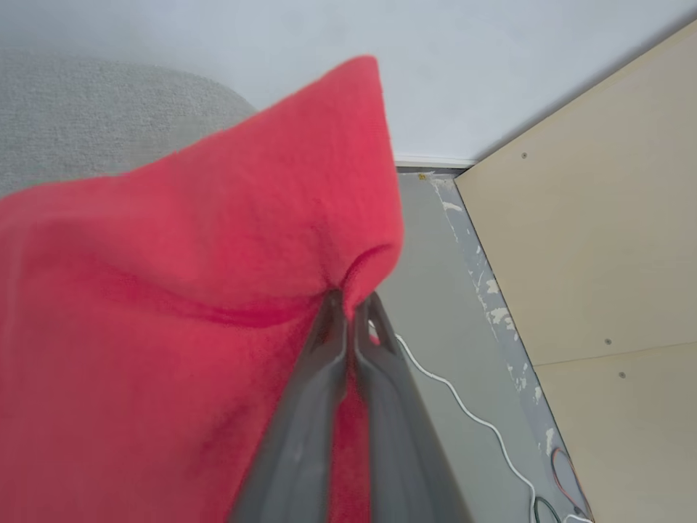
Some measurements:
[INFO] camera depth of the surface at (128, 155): 24.3cm.
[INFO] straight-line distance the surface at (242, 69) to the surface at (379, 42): 18.5cm.
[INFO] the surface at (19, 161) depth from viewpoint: 20.4cm.
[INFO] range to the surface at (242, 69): 46.0cm.
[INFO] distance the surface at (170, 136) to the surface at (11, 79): 9.2cm.
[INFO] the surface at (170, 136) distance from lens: 27.0cm.
